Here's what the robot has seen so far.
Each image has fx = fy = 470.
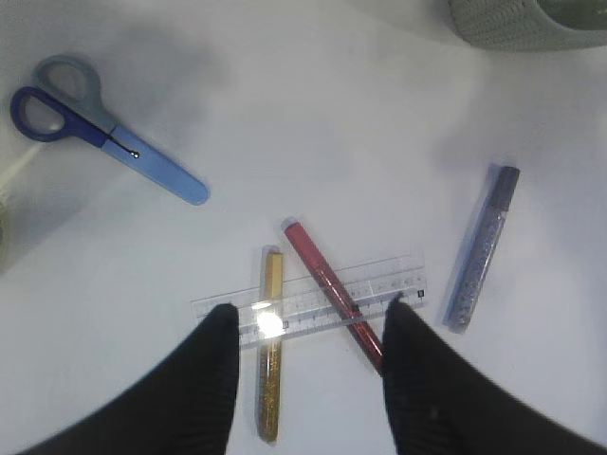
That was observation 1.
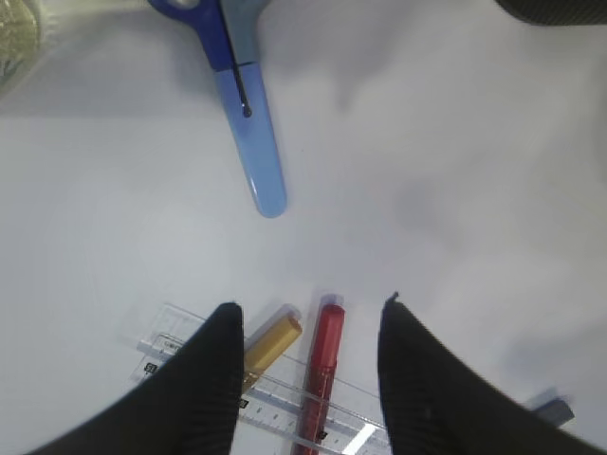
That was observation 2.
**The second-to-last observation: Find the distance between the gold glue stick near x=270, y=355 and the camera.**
316 mm

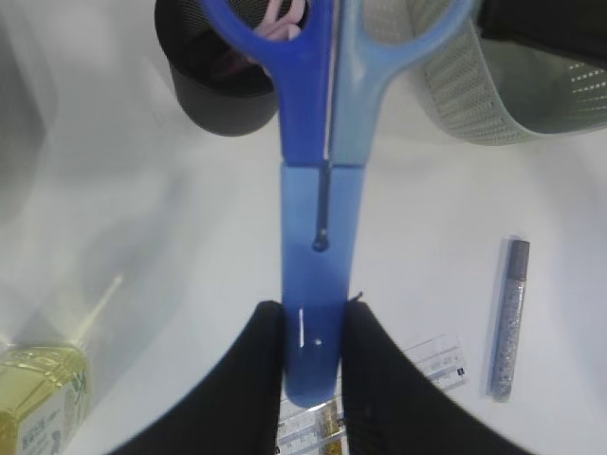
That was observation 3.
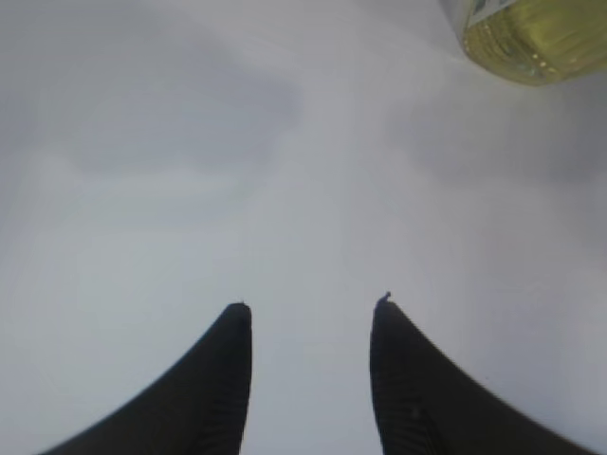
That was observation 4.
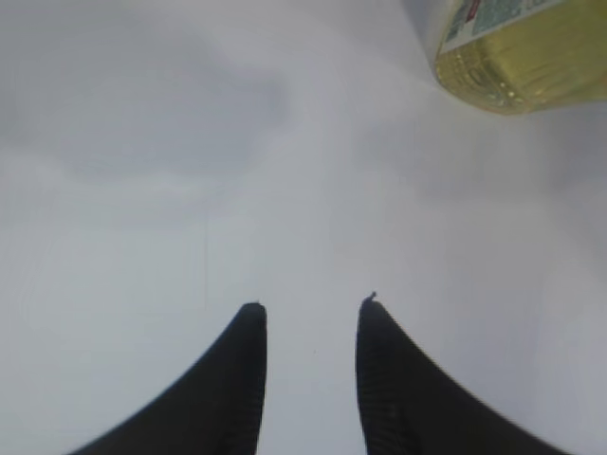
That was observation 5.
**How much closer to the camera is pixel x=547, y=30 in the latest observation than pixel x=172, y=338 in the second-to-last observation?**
108 mm

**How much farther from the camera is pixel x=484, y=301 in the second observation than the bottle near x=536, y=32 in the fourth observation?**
55 mm

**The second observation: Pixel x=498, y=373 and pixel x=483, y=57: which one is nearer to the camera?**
pixel x=483, y=57

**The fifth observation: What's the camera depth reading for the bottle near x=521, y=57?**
191 mm

